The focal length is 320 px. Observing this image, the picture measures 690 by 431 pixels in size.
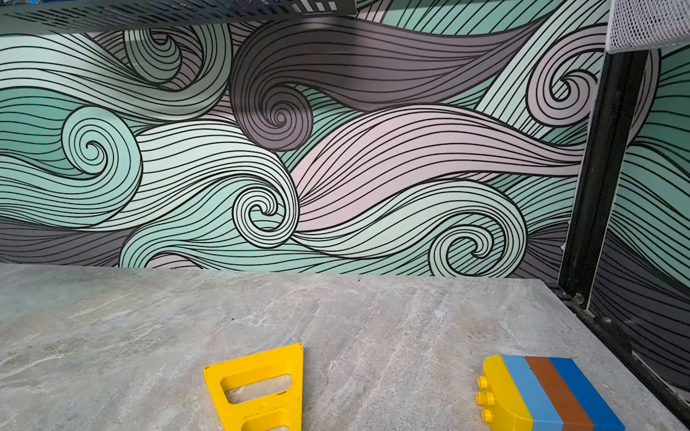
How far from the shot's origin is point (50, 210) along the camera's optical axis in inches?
21.41

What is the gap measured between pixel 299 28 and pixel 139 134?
297mm

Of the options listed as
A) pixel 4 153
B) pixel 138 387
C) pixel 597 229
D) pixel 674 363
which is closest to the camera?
pixel 138 387

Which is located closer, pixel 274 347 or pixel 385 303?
pixel 274 347

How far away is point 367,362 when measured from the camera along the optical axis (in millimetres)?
293

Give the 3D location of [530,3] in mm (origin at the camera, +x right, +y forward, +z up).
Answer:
(229, 428, 246)

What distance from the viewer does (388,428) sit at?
0.237m

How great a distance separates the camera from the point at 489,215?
1.672ft

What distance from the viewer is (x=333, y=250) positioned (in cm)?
53.0

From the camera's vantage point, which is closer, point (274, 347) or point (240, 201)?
point (274, 347)

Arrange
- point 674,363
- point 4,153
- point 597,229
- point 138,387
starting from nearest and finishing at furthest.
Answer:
point 138,387
point 674,363
point 597,229
point 4,153

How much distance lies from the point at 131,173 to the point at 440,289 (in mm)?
511

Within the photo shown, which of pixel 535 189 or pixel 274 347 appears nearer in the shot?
pixel 274 347

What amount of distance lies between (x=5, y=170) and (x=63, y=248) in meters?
0.152

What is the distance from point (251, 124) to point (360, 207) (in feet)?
0.682

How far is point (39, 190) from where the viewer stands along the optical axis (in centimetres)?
53.3

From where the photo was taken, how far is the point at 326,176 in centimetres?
50.9

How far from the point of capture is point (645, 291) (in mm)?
383

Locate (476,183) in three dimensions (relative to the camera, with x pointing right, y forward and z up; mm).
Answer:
(194, 499, 44)

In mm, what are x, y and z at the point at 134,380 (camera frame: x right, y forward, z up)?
(-185, 267, -135)

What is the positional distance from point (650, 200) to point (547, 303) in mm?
158

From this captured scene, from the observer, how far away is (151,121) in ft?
1.623

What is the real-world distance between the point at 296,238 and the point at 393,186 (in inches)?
6.87
